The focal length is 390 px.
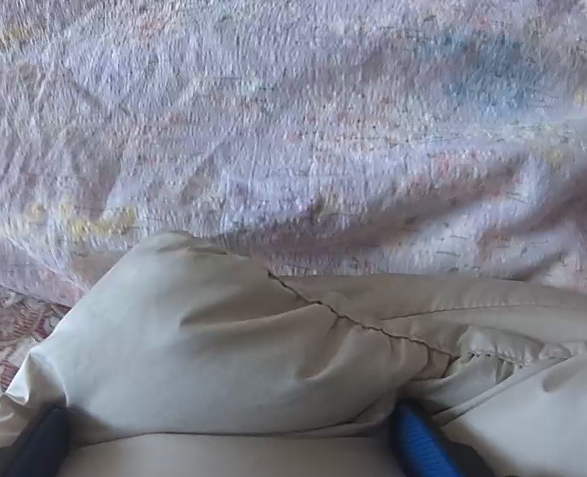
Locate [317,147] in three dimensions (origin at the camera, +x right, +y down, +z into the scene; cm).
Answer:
(1.0, -3.7, 15.5)

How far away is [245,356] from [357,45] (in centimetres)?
13.4

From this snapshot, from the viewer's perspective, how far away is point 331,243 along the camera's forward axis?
0.156m

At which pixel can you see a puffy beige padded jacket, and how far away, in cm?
(220, 345), 8.8 cm

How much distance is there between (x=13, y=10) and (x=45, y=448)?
24.1cm

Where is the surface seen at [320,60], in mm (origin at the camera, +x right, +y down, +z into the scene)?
(14, -76, 155)

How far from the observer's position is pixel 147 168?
161mm

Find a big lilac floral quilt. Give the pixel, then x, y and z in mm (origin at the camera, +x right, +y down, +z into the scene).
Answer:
(265,77), at (-10, -70, 159)

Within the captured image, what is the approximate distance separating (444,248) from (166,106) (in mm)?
134

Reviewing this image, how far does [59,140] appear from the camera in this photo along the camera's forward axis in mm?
166

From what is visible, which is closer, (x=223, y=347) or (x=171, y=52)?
(x=223, y=347)

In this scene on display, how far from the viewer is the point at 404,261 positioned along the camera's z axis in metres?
0.155

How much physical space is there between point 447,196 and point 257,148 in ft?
0.257

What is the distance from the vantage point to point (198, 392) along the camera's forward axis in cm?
8.6

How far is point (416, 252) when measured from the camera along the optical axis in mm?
153

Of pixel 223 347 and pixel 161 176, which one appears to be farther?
pixel 161 176

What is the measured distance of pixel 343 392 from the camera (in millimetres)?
93

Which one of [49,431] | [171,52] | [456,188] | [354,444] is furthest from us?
[171,52]

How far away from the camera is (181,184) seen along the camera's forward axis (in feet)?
0.517
